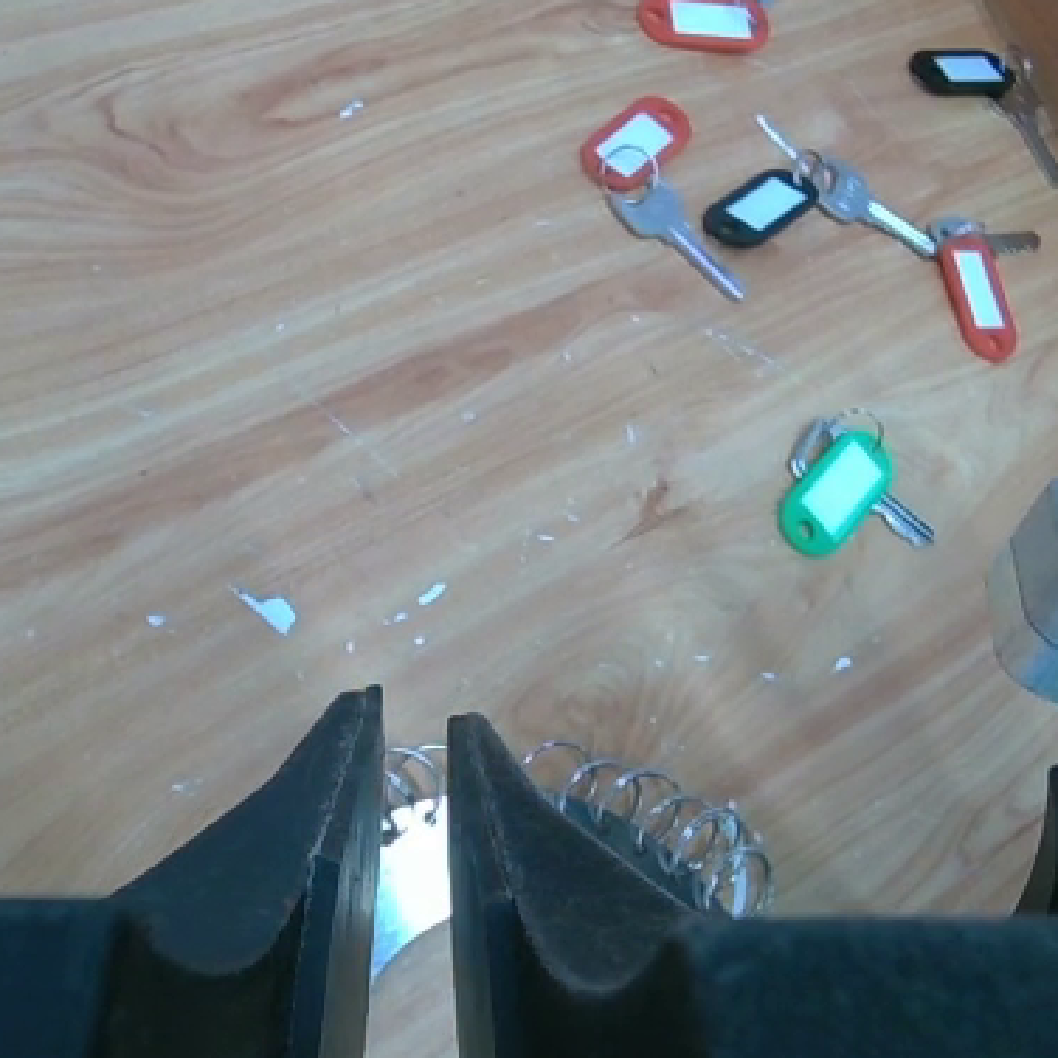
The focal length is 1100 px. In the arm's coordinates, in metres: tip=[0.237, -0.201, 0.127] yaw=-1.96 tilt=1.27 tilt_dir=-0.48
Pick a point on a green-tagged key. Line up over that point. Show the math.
Green-tagged key: at (842, 485)
Where the gripper would land: (269, 852)
Gap right in the image ≈ 0.163 m
Gap up in the image ≈ 0.119 m
Image right, in the arm's axes = (cos(yaw), sin(yaw)) = (cos(-1.96), sin(-1.96)) = (-0.379, -0.925)
Image up, in the arm's axes = (-sin(yaw), cos(yaw)) = (0.925, -0.379)
Move = gap right × image right + gap up × image up = 0.163 × (-0.379, -0.925) + 0.119 × (0.925, -0.379) = (0.048, -0.196) m
Target = tip + move = (0.237, -0.201) + (0.048, -0.196) = (0.285, -0.397) m
Length of the move = √(0.048² + (-0.196)²) = 0.202 m
Lined up before moving (within 0.02 m)? 0.202 ≥ 0.02, so no
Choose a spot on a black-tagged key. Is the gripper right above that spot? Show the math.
Black-tagged key: at (944, 68)
Where the gripper would land: (269, 852)
Gap right in the image ≈ 0.231 m
Gap up in the image ≈ 0.306 m
Image right, in the arm's axes = (cos(yaw), sin(yaw)) = (cos(-1.96), sin(-1.96)) = (-0.379, -0.925)
Image up, in the arm's axes = (-sin(yaw), cos(yaw)) = (0.925, -0.379)
Move = gap right × image right + gap up × image up = 0.231 × (-0.379, -0.925) + 0.306 × (0.925, -0.379) = (0.196, -0.330) m
Target = tip + move = (0.237, -0.201) + (0.196, -0.330) = (0.433, -0.531) m
Length of the move = √(0.196² + (-0.330)²) = 0.384 m
Lined up (within 0.02 m)? 0.384 ≥ 0.02, so no
